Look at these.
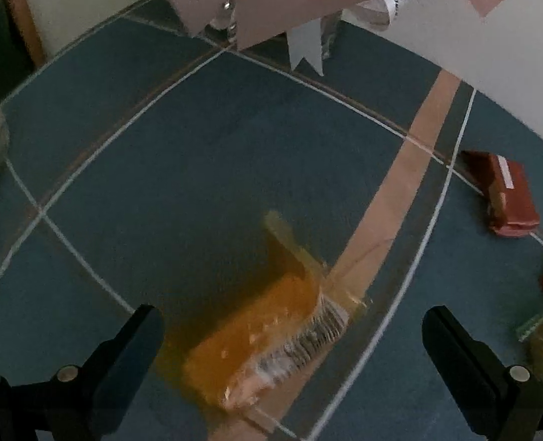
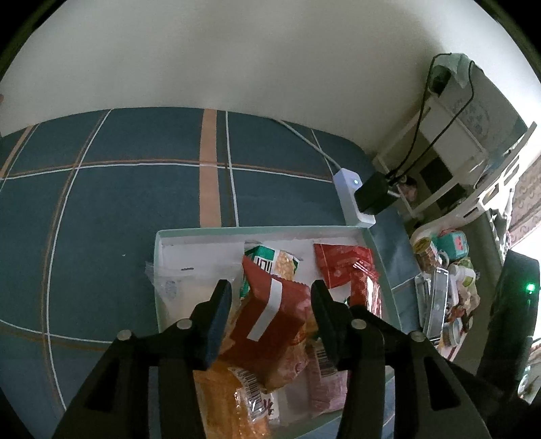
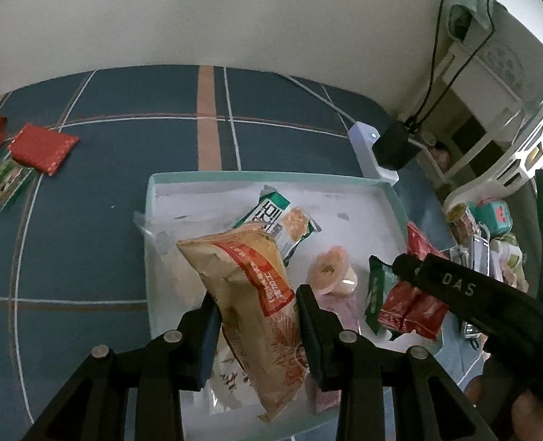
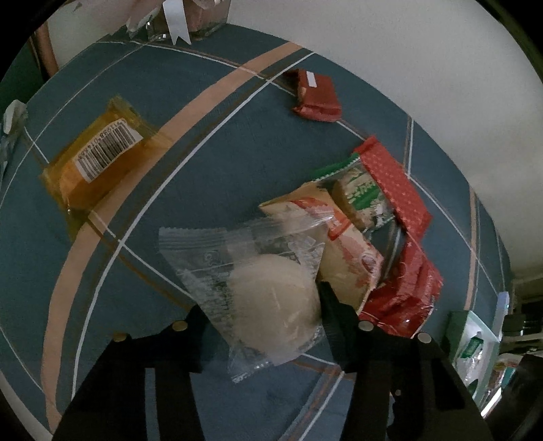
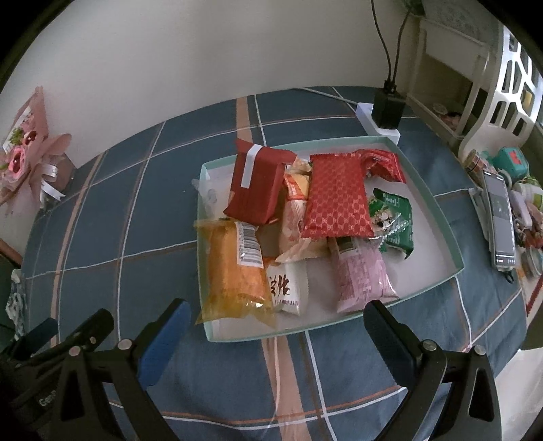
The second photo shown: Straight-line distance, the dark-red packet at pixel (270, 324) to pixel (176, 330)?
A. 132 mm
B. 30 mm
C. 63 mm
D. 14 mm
C
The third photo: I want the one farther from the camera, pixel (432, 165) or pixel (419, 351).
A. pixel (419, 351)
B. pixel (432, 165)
B
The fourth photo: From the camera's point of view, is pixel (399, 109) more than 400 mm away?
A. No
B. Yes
A
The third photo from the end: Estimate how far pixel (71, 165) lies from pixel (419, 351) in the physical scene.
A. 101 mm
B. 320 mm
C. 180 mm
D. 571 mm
B
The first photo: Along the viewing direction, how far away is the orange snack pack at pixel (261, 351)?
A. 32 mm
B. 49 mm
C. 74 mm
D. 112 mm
D
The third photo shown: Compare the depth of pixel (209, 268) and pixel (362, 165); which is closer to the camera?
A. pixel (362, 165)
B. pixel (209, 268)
B
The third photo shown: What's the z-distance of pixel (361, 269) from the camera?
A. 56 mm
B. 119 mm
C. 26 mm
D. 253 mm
D
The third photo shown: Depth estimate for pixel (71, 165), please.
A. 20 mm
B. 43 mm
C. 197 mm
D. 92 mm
C
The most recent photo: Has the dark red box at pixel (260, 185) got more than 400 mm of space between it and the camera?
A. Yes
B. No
B
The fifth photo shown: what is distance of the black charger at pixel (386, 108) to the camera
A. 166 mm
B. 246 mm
B
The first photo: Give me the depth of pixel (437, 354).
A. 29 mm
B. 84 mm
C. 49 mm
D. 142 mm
B
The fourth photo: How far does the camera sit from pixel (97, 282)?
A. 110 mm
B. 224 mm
A
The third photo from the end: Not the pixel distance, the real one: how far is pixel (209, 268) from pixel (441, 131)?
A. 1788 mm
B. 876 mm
B
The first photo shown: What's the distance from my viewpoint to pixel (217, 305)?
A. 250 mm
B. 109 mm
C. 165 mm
C
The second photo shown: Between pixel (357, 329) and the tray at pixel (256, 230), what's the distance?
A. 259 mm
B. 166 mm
B
